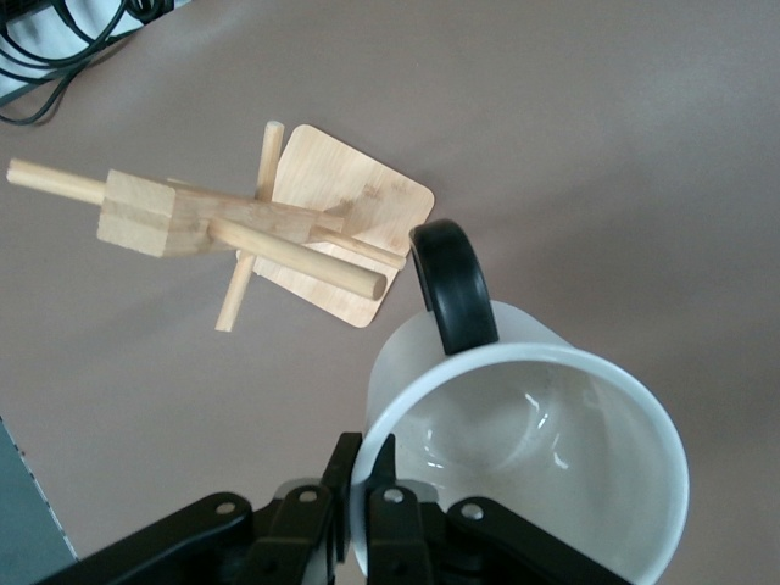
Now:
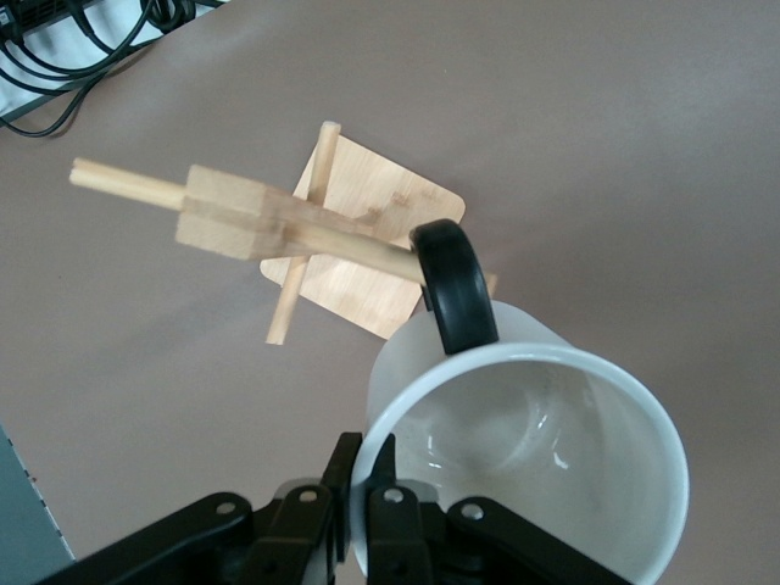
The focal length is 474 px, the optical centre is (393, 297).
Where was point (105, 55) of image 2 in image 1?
[86, 45]
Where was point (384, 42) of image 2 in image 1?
[358, 35]
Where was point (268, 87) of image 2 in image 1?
[245, 79]
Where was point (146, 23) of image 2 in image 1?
[125, 14]
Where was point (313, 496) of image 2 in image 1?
on the gripper
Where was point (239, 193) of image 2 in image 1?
[152, 196]
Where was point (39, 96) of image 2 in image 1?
[24, 85]
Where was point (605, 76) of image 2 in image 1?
[574, 72]
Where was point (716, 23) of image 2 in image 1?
[685, 21]
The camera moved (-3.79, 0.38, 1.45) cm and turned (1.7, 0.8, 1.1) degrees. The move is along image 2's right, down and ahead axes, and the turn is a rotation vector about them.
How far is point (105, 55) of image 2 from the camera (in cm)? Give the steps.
Match in image 1: (86, 45)
Lens distortion: small
Corrected for the turn = (86, 45) rotated by (-1.7, -0.8, -1.1) degrees = (77, 66)
Parallax in x = 77 − 105 = -28 px
Pixels from centre = 77 − 393 = -316 px
Depth = (focal length × move right − pixels from centre × move ahead) ÷ parallax = (474 × (-3.79) − (-316) × 1.45) ÷ (-28) = (-1796.46 − (-458.2)) ÷ (-28) = -1338.26 ÷ (-28) = 47.8 cm
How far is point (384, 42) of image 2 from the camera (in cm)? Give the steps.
Match in image 1: (358, 35)
Lens distortion: small
Corrected for the turn = (358, 35) rotated by (-1.7, -0.8, -1.1) degrees = (347, 54)
Parallax in x = 347 − 384 = -37 px
Pixels from centre = 347 − 393 = -46 px
Depth = (focal length × move right − pixels from centre × move ahead) ÷ parallax = (474 × (-3.79) − (-46) × 1.45) ÷ (-37) = (-1796.46 − (-66.7)) ÷ (-37) = -1729.76 ÷ (-37) = 46.8 cm
